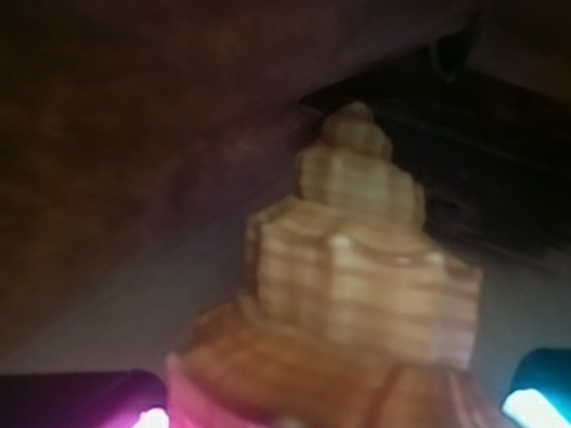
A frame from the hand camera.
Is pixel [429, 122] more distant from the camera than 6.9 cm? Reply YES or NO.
YES

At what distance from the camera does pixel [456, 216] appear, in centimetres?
11.1 cm

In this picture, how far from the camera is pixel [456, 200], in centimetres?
11.1 cm

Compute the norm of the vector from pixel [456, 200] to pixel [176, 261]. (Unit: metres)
0.061 m

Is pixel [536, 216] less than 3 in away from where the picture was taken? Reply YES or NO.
NO

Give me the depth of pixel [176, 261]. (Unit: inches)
4.5 in

